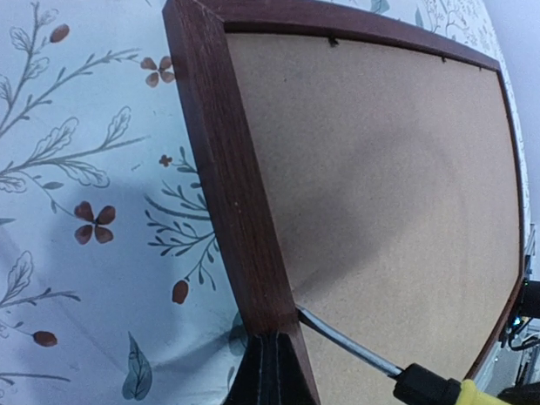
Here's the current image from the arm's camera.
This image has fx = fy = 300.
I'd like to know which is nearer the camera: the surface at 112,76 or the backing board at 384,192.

The surface at 112,76

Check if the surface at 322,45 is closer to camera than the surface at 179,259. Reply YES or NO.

NO

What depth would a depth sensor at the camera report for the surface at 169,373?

3.5 in

